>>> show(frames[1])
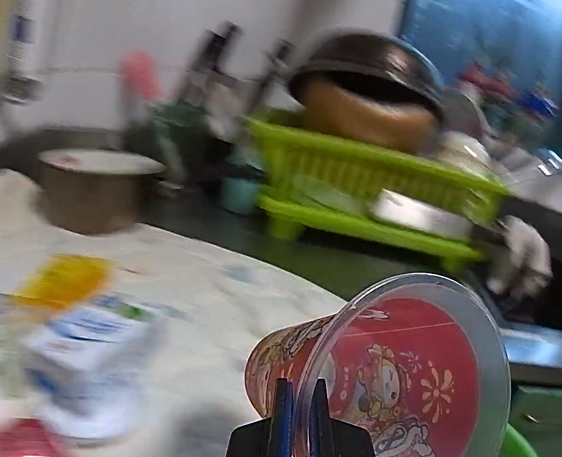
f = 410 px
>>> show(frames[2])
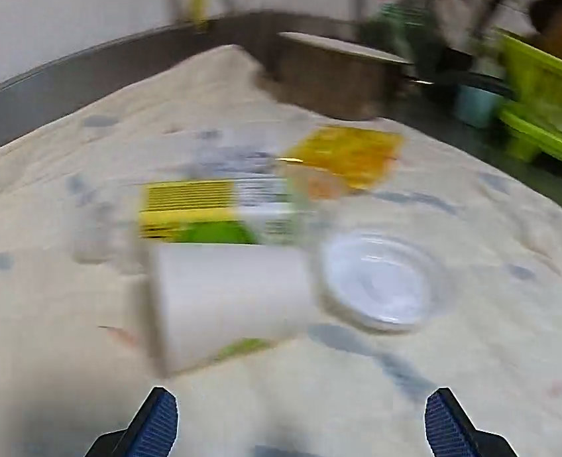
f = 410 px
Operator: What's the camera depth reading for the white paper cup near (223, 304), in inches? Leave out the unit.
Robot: 7.5
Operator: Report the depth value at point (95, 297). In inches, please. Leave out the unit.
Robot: 10.0
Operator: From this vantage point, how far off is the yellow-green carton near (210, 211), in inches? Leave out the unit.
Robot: 10.0
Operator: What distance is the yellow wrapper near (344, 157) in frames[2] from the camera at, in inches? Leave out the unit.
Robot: 14.1
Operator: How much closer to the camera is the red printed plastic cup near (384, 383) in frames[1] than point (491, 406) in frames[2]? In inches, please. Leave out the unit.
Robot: 1.9
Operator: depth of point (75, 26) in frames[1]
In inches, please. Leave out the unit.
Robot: 23.5
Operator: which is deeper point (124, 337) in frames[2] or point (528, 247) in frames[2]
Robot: point (528, 247) in frames[2]
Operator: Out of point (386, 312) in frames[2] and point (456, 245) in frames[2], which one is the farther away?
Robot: point (456, 245) in frames[2]
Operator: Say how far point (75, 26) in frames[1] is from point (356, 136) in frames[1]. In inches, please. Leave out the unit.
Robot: 20.7
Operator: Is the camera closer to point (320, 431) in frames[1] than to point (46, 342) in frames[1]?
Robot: yes
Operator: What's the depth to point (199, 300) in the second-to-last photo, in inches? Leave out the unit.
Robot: 17.3
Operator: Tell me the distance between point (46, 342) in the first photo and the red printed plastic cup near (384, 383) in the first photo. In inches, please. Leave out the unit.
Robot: 9.2
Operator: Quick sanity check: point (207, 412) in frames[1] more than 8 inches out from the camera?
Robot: yes
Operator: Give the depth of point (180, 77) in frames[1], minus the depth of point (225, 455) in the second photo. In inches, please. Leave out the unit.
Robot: 26.4
